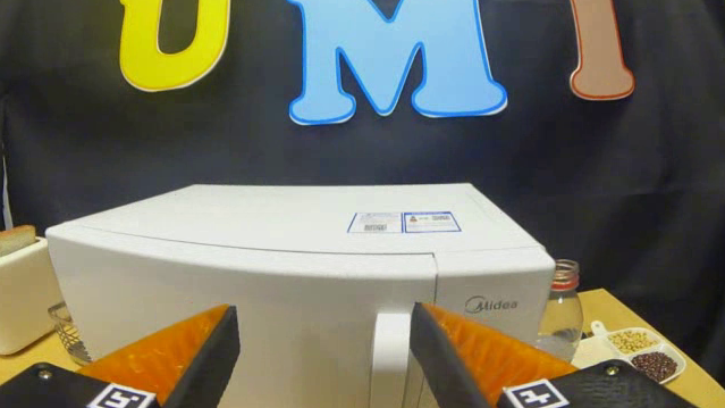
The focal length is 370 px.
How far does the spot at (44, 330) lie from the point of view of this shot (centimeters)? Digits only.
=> 38.7
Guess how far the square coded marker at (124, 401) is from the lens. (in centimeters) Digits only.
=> 6.5
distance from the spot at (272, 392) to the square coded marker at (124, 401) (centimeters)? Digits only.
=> 20.0
